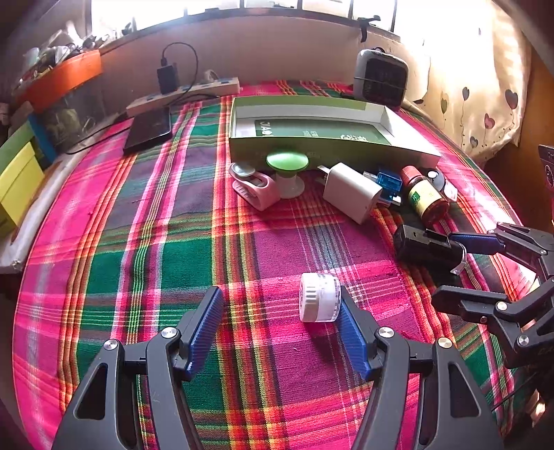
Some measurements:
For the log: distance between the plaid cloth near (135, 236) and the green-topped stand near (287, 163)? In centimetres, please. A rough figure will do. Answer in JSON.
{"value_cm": 14}

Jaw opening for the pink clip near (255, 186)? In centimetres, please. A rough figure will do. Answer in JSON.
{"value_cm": 3}

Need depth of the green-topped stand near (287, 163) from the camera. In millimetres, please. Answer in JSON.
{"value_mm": 156}

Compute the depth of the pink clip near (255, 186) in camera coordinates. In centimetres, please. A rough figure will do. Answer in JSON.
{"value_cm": 15}

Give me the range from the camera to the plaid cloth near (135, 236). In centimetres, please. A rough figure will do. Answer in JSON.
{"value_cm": 15}

